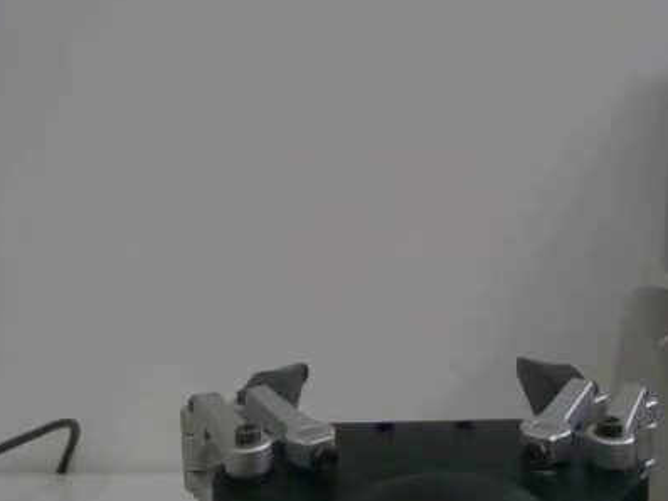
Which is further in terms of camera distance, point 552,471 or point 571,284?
point 571,284

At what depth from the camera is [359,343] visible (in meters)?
0.569

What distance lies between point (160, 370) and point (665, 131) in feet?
1.983

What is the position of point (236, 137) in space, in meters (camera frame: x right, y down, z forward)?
(-0.094, -0.111, 0.560)

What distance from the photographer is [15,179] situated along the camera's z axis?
544mm

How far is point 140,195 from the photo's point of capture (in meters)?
0.554

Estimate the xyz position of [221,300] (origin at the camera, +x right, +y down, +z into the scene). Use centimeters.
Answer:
(-10.8, 4.9, 55.9)

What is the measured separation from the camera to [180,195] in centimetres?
55.6

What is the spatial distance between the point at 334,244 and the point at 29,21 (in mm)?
346

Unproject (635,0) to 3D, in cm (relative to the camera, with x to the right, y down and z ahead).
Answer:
(34.5, -28.7, 59.7)

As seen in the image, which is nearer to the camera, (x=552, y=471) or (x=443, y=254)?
(x=552, y=471)

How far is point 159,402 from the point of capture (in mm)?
555

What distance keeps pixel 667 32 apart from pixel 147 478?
2.388ft

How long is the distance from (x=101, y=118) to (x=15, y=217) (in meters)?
0.120

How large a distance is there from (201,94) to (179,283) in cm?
18.4

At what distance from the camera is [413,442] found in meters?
0.156

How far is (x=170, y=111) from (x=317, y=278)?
214mm

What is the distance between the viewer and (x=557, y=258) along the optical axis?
58.5cm

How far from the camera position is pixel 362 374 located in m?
0.569

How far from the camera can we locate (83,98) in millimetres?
547
